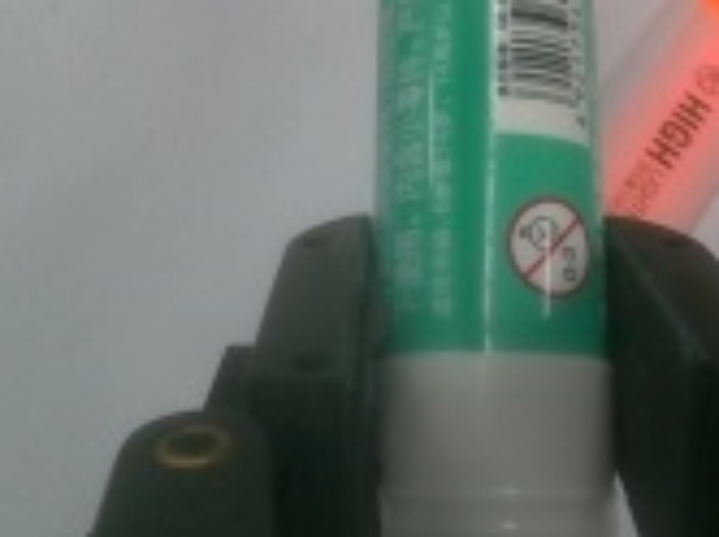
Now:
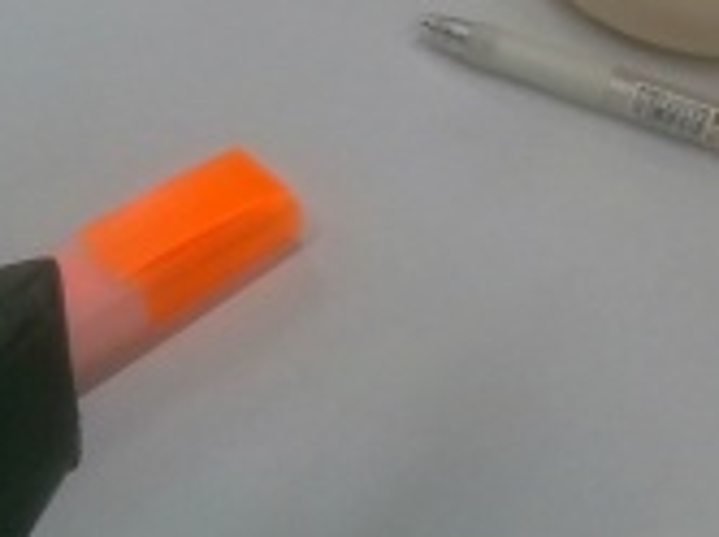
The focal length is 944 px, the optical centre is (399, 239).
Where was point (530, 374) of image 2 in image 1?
out of view
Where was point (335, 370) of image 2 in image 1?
out of view
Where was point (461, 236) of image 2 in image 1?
out of view
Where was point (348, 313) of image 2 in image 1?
out of view
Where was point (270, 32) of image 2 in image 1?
out of view
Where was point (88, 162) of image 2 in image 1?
out of view
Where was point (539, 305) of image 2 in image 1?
out of view
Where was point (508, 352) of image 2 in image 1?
out of view
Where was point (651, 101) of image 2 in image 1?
out of view
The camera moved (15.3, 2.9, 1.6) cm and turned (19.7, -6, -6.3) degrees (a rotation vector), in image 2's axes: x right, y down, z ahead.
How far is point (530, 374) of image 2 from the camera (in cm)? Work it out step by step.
Same point in image 1: out of view, so can't triangulate
Depth ≈ 18.8 cm
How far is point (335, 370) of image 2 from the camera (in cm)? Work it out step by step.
Same point in image 1: out of view, so can't triangulate
Depth ≈ 18.4 cm
